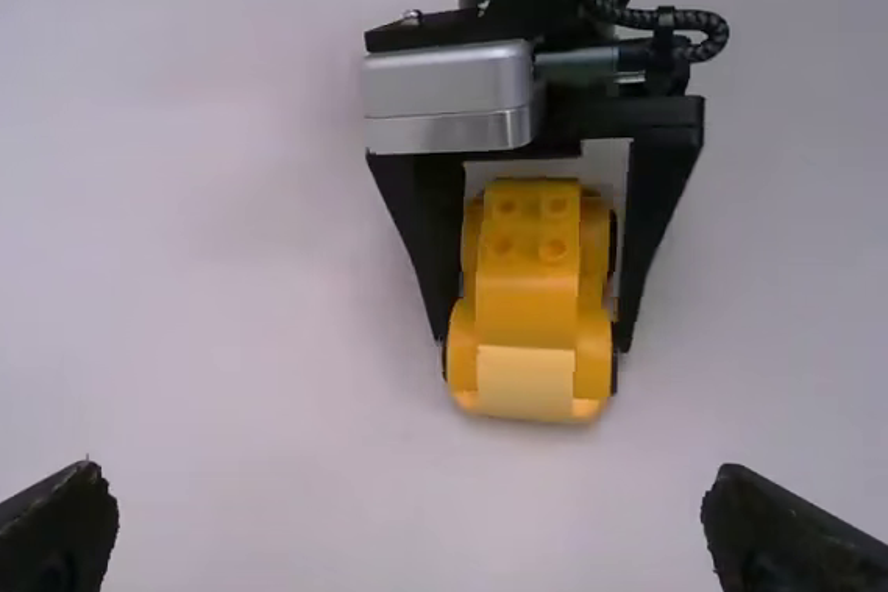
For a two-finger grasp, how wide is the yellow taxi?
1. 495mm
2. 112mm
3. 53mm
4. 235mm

3. 53mm

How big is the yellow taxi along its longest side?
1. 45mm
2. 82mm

2. 82mm

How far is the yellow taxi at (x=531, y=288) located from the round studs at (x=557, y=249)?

15mm

